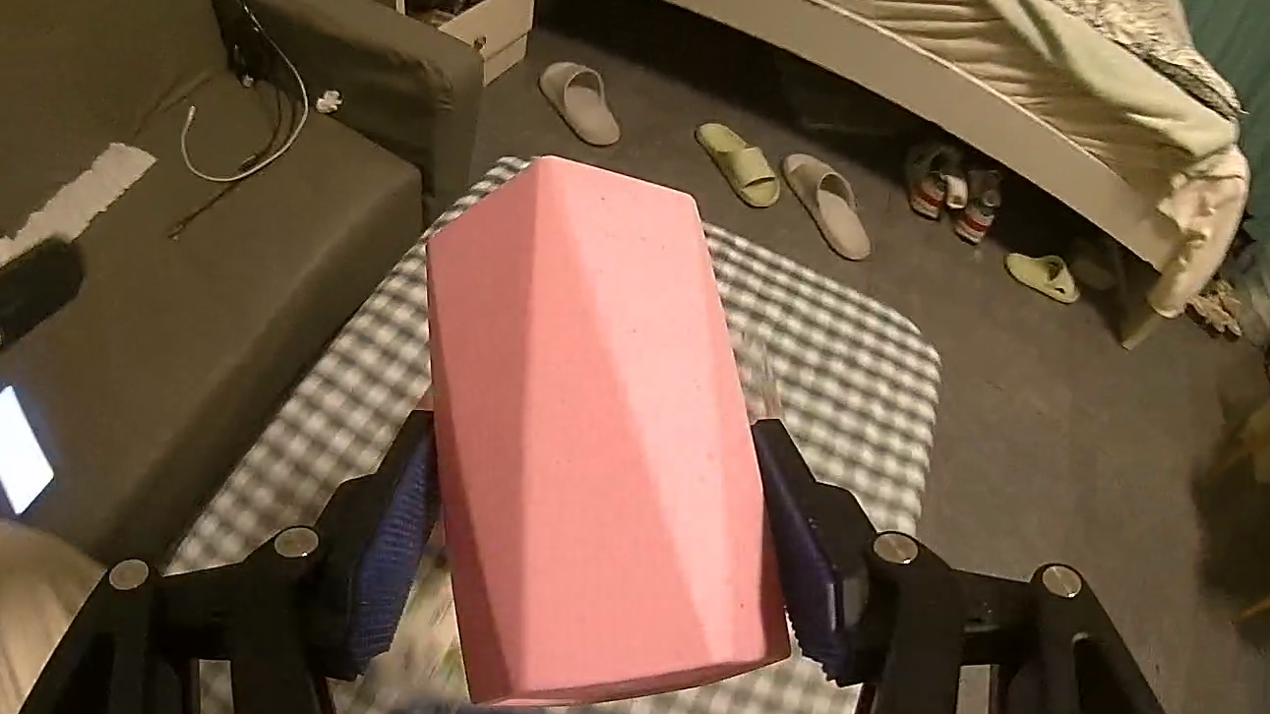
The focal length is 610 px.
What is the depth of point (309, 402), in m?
0.337
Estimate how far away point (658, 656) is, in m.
0.074
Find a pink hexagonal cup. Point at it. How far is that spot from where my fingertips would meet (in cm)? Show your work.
Where the fingertips would meet: at (603, 436), depth ~ 12.9 cm
Pink hexagonal cup: at (605, 516), depth ~ 8.3 cm
Forward = object depth - fingertip depth = 8.3 - 12.9 = -4.6 cm
Right of the fingertips ~ 0.0 cm
Down from the fingertips ~ -0.1 cm
Total distance = sqrt(forward**2 + right**2 + down**2) = sqrt((-4.6)**2 + 0.0**2 + (-0.1)**2) = 4.6 cm
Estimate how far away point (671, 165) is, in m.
1.283
